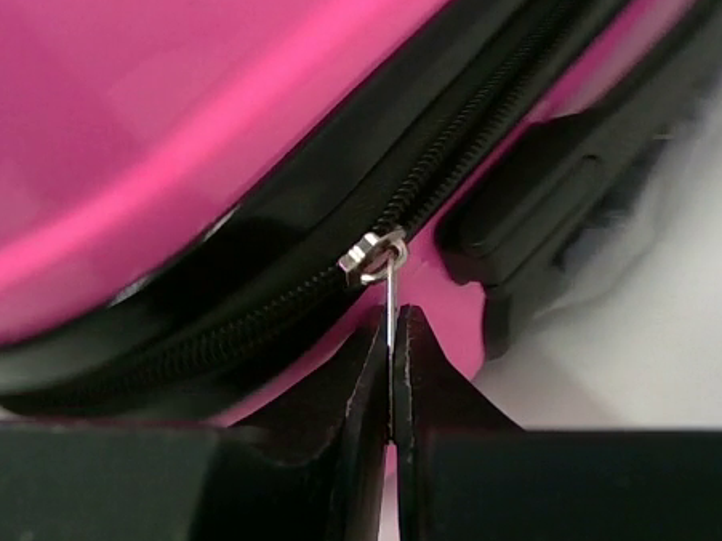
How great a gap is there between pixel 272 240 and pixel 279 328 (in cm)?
2.1

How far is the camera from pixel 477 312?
7.15 inches

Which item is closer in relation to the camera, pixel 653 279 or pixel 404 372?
pixel 404 372

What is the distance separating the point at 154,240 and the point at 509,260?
0.08 meters

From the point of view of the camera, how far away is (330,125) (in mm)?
124

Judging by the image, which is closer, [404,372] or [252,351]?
[404,372]

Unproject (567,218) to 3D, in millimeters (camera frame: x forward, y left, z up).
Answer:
(157, -53, 13)

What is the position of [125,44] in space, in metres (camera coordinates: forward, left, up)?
(0.116, 0.042, 0.041)

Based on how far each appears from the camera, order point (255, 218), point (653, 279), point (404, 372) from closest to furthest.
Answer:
point (404, 372)
point (255, 218)
point (653, 279)

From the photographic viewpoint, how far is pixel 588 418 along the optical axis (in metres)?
0.20

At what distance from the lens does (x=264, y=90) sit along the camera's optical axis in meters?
0.12

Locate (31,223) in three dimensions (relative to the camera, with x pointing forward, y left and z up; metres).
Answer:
(0.128, 0.064, 0.009)

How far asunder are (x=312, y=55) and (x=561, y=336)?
14.9 centimetres

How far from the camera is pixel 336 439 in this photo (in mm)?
76

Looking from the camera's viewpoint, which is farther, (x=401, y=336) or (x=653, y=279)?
(x=653, y=279)

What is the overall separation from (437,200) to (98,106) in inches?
2.76

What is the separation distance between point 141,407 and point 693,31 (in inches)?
6.81

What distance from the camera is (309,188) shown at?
12.9cm

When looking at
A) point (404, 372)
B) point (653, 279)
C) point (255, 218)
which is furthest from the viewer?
point (653, 279)

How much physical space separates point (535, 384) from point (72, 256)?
154mm

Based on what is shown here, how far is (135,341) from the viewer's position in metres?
0.14

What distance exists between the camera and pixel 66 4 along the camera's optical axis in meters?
0.11

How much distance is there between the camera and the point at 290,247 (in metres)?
0.14
